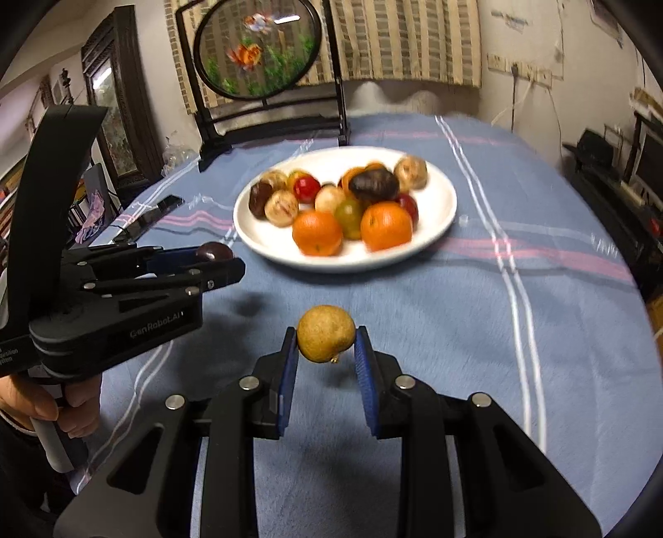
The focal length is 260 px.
Prompt: I'm curious how wide the orange at (385, 221) is.
a) 2 cm b) 8 cm c) 15 cm d) 4 cm
Response: d) 4 cm

Prompt: Determine whether the small yellow fruit at (325, 331) is narrower than 6.2 cm.
a) Yes b) No
Response: a) Yes

Prompt: What's the camera depth reading for the orange at (385, 221)?
a) 10 cm b) 20 cm c) 6 cm d) 37 cm
Response: b) 20 cm

Prompt: Length of the straight line joining the red tomato at (307, 187) and the orange at (385, 221)?
a) 39 cm b) 20 cm c) 11 cm d) 6 cm
Response: c) 11 cm

